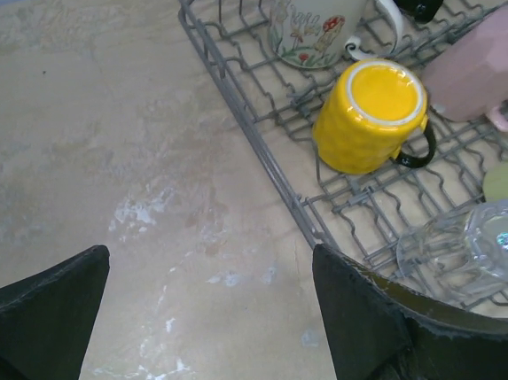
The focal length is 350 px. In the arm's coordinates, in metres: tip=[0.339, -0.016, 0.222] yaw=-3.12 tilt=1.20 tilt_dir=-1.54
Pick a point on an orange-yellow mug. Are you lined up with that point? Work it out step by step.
Orange-yellow mug: at (375, 107)
Going straight down, the gripper lands at: (220, 296)
Error right in the picture ≈ 0.137 m
Error up in the picture ≈ 0.151 m
Picture right, in the arm's axes = (cos(yaw), sin(yaw)) = (cos(-3.12), sin(-3.12)) = (-1.000, -0.022)
Picture up, in the arm's axes = (-sin(yaw), cos(yaw)) = (0.022, -1.000)
Move = error right · picture right + error up · picture up = 0.137 · (-1.000, -0.022) + 0.151 · (0.022, -1.000) = (-0.134, -0.154) m
Goal = tip + move = (0.339, -0.016) + (-0.134, -0.154) = (0.205, -0.170) m
Length of the move = √((-0.134)² + (-0.154)²) = 0.204 m
Lined up (within 0.02 m)? 0.204 ≥ 0.02, so no
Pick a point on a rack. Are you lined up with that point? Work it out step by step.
Rack: at (359, 214)
Going straight down, the gripper lands at: (220, 296)
Error right in the picture ≈ 0.147 m
Error up in the picture ≈ 0.083 m
Picture right, in the arm's axes = (cos(yaw), sin(yaw)) = (cos(-3.12), sin(-3.12)) = (-1.000, -0.022)
Picture up, in the arm's axes = (-sin(yaw), cos(yaw)) = (0.022, -1.000)
Move = error right · picture right + error up · picture up = 0.147 · (-1.000, -0.022) + 0.083 · (0.022, -1.000) = (-0.145, -0.086) m
Goal = tip + move = (0.339, -0.016) + (-0.145, -0.086) = (0.194, -0.102) m
Length of the move = √((-0.145)² + (-0.086)²) = 0.169 m
Lined up (within 0.02 m)? 0.169 ≥ 0.02, so no
